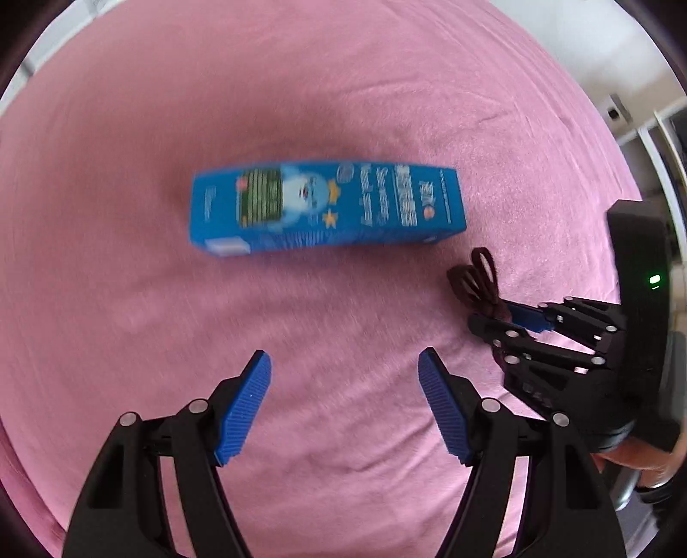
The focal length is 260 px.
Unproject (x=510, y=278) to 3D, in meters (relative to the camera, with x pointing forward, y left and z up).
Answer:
(0.198, -0.145, 0.007)

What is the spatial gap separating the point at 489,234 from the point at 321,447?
0.217m

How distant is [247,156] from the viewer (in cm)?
17.6

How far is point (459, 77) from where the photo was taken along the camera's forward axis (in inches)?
8.65

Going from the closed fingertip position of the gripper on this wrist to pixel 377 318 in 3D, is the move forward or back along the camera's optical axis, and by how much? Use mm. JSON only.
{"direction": "forward", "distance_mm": 48}

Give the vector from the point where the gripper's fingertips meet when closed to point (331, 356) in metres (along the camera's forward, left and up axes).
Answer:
(0.042, 0.008, -0.012)

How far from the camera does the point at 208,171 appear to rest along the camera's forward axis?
0.171 meters

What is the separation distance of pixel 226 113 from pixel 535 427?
0.936ft

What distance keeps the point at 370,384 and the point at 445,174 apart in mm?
148

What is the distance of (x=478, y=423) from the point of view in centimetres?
6.8

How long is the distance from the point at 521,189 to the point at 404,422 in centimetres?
24.5

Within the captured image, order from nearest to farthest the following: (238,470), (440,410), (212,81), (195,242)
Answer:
(440,410) < (195,242) < (238,470) < (212,81)

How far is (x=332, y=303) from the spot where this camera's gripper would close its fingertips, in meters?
0.052

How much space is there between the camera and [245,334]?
16.7 cm

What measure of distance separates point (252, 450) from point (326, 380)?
81 mm

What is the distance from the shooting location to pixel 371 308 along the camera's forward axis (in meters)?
0.179

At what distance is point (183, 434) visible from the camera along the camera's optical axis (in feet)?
0.189

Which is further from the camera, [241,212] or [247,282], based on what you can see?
[247,282]

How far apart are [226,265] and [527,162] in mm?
316

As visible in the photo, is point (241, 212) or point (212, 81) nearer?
point (241, 212)

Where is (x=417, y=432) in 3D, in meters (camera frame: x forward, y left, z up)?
(0.175, -0.056, -0.112)

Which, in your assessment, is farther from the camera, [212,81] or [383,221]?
[212,81]

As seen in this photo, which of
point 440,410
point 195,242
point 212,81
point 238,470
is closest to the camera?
point 440,410

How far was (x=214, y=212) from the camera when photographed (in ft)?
0.417

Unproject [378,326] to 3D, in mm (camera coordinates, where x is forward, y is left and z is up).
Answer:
(178, -23, -27)

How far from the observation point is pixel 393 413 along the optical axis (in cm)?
17.4

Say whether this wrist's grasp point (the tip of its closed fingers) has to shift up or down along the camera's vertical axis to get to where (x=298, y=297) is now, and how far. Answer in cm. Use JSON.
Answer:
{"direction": "up", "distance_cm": 2.8}
